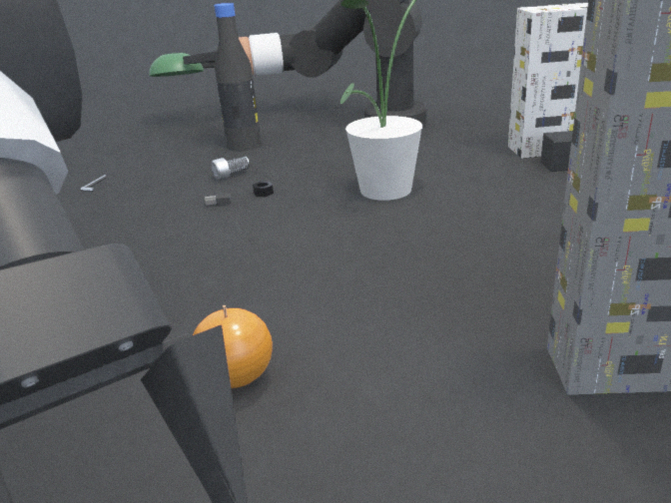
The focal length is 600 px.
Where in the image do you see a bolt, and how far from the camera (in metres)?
(229, 167), 0.915 metres

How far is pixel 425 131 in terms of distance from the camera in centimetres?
107.2

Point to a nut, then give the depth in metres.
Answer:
(263, 189), 0.844 metres

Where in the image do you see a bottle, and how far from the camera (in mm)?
(235, 85), 985 mm

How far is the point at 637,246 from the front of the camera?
39.4 cm

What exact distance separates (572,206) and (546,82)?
0.509m

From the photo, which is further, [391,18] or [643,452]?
[391,18]

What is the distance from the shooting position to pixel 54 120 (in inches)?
10.89

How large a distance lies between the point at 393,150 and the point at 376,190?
0.064 m

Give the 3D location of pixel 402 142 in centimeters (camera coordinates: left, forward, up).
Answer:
(-8.6, 76.4, 13.9)

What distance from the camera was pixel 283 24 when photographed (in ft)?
8.095

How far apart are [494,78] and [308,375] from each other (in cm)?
110.7

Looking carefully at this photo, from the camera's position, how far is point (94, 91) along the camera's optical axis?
1.541 m

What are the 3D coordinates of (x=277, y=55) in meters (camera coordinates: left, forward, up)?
(0.110, 1.142, 0.370)

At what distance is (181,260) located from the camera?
27.42 inches

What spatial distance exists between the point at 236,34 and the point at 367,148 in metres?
0.355

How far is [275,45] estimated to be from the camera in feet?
3.737

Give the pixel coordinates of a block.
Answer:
(556, 150)

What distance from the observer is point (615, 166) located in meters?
0.369
